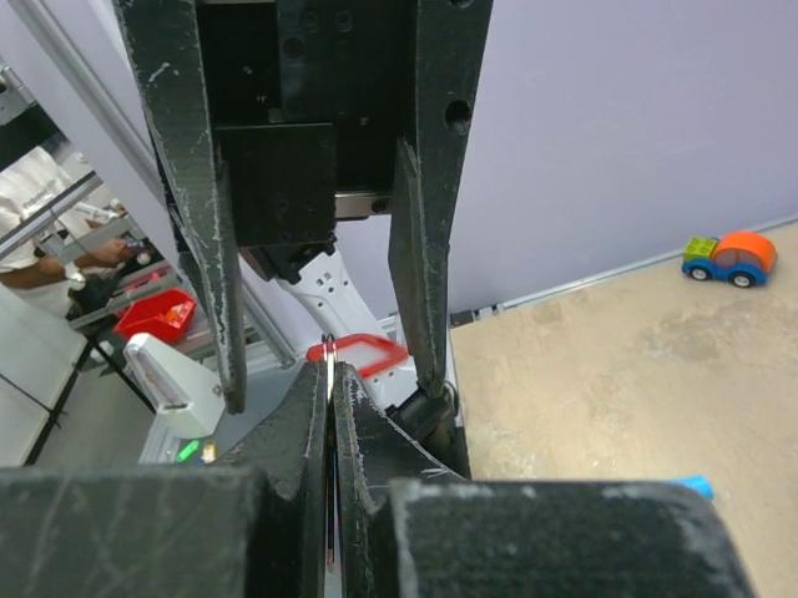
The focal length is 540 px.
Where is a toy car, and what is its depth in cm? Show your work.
Pixel: (732, 258)
Edge pixels: (729, 234), (729, 280)
Size in the image = 280 - 234 = 46 px
Physical size ≈ 6.0 cm
Depth = focal length × physical size / size in the image = 540 × 6.0 / 46 = 70.4 cm
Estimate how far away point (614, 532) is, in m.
0.03
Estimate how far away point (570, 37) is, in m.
0.65
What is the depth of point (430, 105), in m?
0.15
